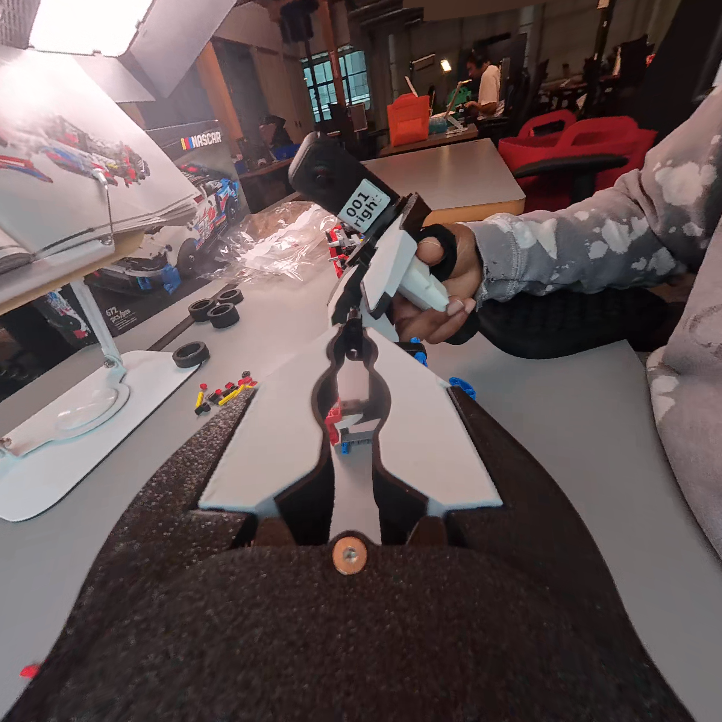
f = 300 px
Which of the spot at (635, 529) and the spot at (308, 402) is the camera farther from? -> spot at (635, 529)
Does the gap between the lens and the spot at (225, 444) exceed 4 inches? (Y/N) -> N.
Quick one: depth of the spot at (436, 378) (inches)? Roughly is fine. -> 4
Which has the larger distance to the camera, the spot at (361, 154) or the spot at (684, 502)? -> spot at (361, 154)
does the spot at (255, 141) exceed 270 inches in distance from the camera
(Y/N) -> N.
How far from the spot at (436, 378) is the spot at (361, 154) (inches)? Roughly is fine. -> 139
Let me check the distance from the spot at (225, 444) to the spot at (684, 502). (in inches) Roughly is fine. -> 10
